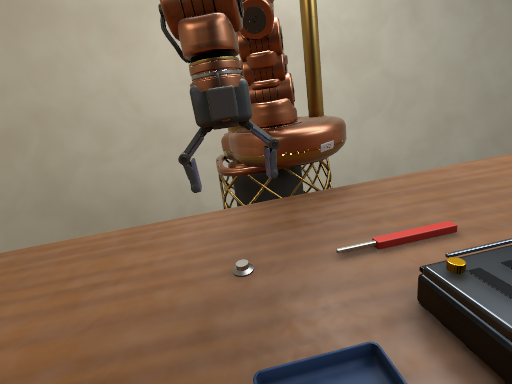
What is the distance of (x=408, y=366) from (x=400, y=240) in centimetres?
21.7

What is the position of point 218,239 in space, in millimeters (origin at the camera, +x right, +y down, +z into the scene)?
(-76, 96, 537)

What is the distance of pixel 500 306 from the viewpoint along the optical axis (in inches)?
8.93

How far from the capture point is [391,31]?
6.860 ft

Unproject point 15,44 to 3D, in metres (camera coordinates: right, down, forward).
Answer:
(-1.575, -0.966, 1.742)

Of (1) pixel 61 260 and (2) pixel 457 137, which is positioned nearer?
(1) pixel 61 260

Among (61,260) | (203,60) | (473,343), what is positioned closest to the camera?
(473,343)

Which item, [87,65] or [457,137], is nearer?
[87,65]

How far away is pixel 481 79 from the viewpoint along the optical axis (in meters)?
2.325

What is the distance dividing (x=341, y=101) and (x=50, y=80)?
214.7cm

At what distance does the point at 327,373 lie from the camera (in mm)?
244

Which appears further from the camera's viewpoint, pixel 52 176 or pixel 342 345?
pixel 52 176

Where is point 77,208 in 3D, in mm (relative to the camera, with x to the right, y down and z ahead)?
(-1410, 130, 2101)

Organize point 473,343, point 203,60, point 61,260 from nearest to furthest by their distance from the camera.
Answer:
1. point 473,343
2. point 203,60
3. point 61,260

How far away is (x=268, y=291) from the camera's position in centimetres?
36.7

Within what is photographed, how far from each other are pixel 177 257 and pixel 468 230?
0.501 metres

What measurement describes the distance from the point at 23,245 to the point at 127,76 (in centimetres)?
157.6

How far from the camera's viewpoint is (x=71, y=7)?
5.685 ft

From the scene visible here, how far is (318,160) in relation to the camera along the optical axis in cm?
82.4

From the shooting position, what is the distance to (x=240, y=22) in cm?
30.6

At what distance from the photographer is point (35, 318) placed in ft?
1.264

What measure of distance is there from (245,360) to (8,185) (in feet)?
8.231

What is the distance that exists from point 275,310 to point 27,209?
247.2 cm
